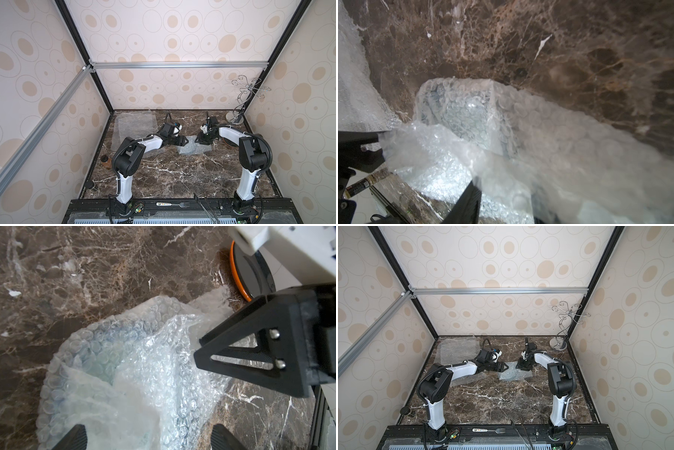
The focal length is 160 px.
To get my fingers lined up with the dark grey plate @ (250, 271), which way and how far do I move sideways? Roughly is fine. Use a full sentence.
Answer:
Measured sideways from the fingers, the position of the dark grey plate @ (250, 271) is 22 cm right.
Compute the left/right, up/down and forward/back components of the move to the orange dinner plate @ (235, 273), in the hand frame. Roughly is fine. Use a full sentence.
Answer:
The move that takes the tool tip to the orange dinner plate @ (235, 273), in its own frame, is 16 cm right, 6 cm up and 26 cm forward.
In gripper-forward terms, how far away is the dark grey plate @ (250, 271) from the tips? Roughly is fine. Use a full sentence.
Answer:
The fingertips would draw even with the dark grey plate @ (250, 271) after a forward move of 31 cm.
